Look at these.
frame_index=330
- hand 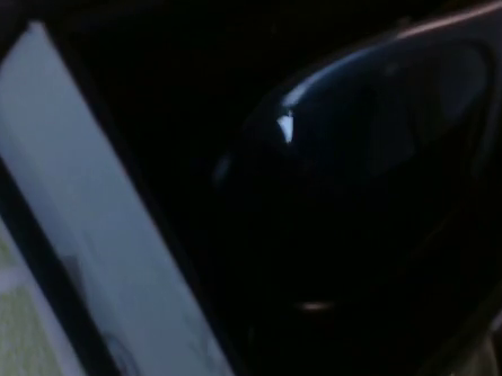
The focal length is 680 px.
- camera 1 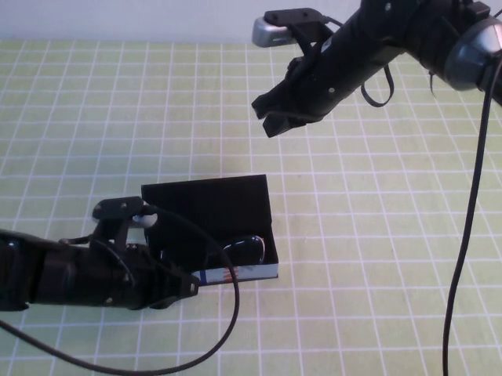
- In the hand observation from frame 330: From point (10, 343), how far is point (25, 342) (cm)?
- Approx. 0.2 cm.
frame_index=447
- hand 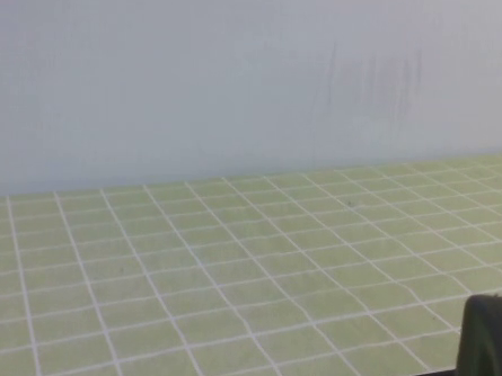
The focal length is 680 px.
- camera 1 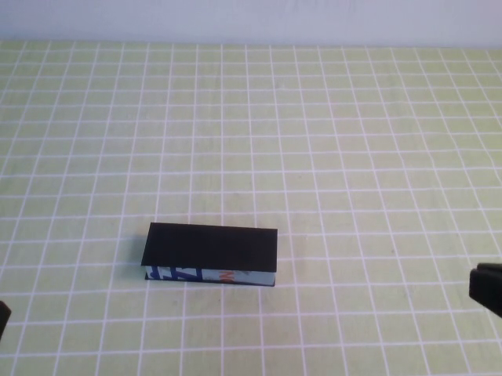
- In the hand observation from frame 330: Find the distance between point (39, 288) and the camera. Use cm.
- Approx. 11.0 cm.
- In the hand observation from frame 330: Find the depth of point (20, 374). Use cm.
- Approx. 10.8 cm.
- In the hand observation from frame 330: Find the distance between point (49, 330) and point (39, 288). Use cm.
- Approx. 0.7 cm.
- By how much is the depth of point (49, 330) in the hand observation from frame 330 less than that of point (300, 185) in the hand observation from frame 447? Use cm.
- 68.2 cm.
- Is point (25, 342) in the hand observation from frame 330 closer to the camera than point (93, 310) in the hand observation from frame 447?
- Yes.
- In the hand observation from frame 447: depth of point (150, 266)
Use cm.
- Approx. 58.3 cm.
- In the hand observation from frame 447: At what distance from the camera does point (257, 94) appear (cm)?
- Approx. 78.9 cm.
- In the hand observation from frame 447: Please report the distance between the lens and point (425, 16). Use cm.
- Approx. 82.7 cm.
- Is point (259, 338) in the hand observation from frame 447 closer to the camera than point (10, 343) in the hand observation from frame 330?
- No.
